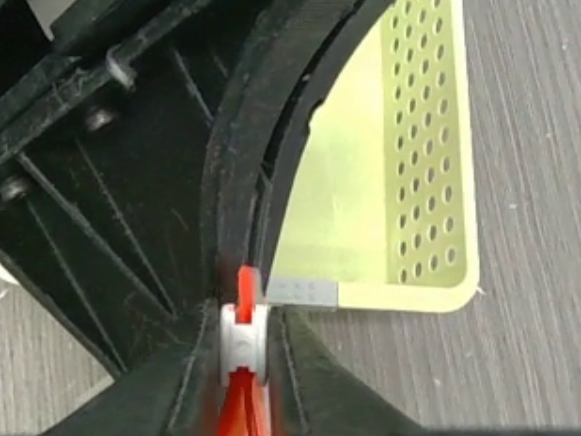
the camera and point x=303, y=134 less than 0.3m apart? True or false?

True.

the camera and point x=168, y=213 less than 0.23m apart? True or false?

True.

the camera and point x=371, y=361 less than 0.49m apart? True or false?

True.

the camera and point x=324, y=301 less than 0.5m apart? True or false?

True.

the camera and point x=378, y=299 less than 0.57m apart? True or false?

True.

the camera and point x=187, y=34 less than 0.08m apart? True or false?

False.

